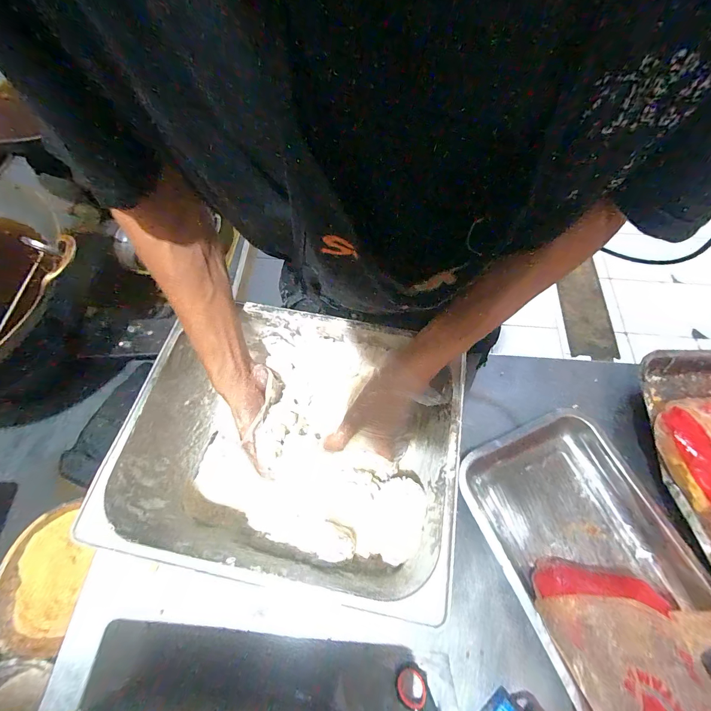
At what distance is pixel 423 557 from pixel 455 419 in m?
0.127

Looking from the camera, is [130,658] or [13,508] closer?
[130,658]

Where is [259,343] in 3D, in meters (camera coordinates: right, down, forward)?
(-0.126, -0.016, 0.446)

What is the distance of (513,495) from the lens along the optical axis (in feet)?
1.413

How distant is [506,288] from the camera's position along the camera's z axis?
0.975 feet

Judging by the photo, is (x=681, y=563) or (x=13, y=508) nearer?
(x=681, y=563)

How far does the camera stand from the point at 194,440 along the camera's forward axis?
42.7cm

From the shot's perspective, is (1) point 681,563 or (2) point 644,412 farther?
(2) point 644,412

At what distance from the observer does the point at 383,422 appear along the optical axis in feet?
1.112

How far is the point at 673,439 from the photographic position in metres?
0.405

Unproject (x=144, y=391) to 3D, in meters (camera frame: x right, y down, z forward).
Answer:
(-0.213, 0.036, 0.344)

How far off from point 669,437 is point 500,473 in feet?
0.659

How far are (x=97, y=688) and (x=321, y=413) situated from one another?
1.204ft

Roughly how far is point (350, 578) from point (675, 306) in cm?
182.5

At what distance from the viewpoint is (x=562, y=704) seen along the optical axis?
34.4 centimetres

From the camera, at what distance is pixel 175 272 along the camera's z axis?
1.029 ft

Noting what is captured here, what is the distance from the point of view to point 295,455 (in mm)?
457

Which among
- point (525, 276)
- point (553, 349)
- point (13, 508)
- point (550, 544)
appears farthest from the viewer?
point (553, 349)

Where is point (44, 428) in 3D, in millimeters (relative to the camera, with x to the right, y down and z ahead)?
(-608, 143, 664)

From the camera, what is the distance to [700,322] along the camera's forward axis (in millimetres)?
1349

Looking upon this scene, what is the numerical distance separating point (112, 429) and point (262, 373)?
46.8 centimetres

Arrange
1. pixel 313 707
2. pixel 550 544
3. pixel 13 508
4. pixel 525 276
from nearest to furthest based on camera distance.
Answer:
1. pixel 525 276
2. pixel 313 707
3. pixel 550 544
4. pixel 13 508

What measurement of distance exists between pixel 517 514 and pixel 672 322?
5.100 ft
